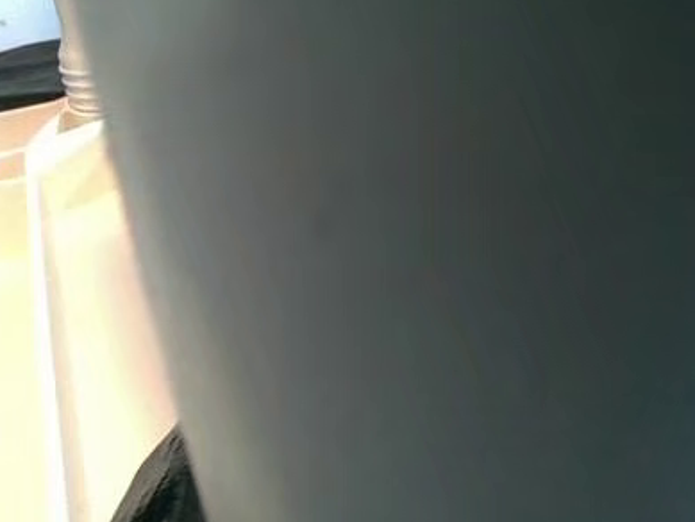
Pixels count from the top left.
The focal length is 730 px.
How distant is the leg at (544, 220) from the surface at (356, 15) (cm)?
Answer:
approx. 1.7 centimetres
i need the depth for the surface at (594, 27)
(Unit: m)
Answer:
approx. 0.038 metres
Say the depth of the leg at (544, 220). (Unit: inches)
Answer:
approx. 1.7 inches
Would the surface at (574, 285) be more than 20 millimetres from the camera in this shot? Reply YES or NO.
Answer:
YES
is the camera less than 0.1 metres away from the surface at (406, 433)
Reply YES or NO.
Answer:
YES
